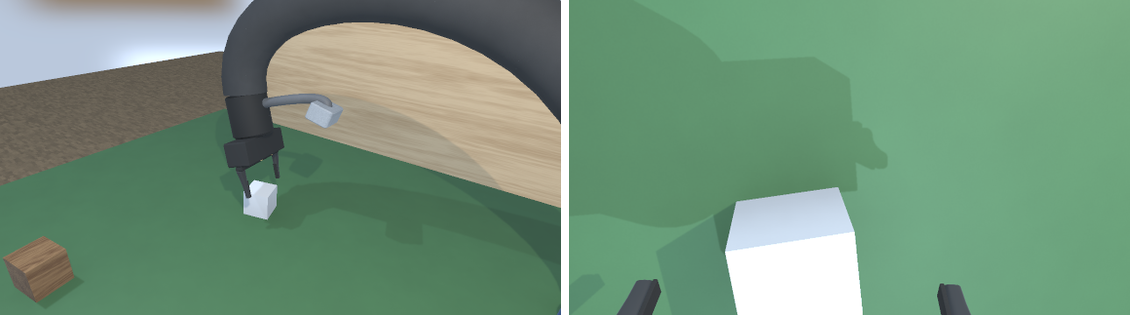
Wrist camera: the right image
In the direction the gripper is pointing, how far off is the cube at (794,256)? 0.7 centimeters
